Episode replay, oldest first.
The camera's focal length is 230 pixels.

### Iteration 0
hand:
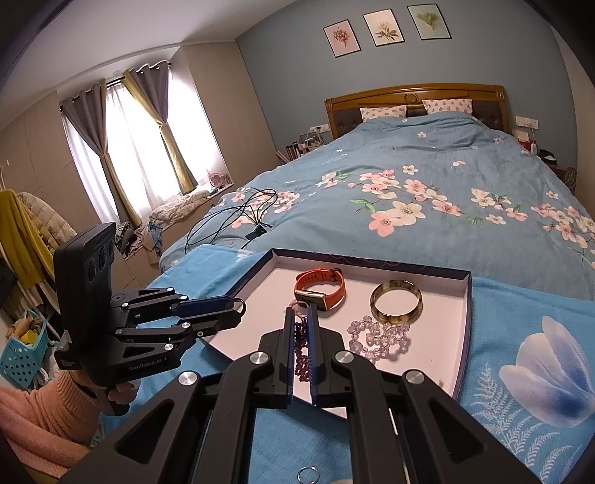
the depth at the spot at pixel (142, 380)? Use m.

0.24 metres.

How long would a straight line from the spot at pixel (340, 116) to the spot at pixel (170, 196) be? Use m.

2.06 metres.

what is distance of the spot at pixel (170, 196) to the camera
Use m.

2.27 metres.


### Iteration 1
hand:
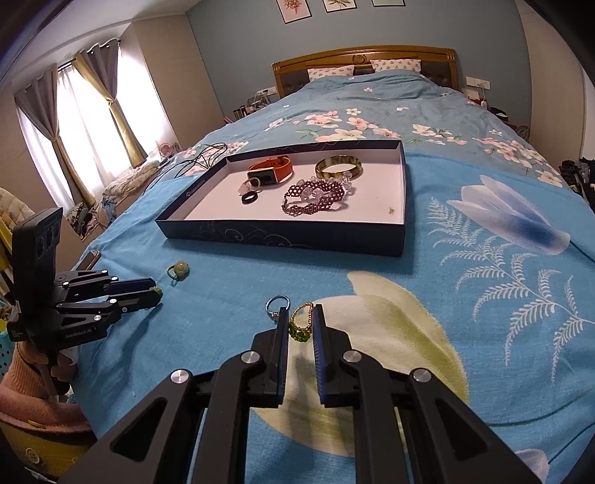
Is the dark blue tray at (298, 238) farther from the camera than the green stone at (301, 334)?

Yes.

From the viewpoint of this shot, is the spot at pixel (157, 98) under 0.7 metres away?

No.

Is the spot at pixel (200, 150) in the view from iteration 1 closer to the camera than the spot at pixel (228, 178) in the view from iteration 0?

Yes.

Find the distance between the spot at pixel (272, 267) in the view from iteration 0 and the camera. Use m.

0.38 metres.

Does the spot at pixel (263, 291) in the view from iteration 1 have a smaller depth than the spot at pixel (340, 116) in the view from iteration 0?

Yes.

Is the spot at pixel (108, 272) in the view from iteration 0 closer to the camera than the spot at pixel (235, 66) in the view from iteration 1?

Yes.

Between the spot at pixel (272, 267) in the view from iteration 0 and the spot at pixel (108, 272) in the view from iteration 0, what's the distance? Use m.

0.26 metres.

